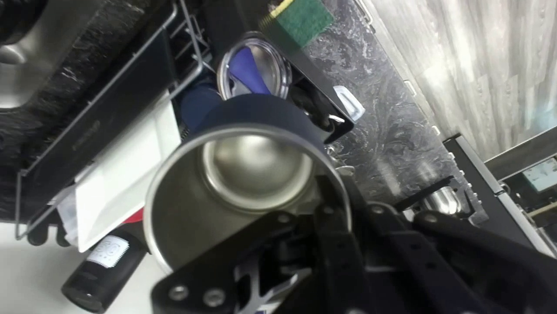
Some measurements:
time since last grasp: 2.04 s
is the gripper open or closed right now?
it looks closed on the rim of the metal cup.
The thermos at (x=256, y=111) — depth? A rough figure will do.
15 centimetres.
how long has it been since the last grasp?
2.04 s
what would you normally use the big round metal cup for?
holding drinks
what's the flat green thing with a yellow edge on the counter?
a kitchen sponge
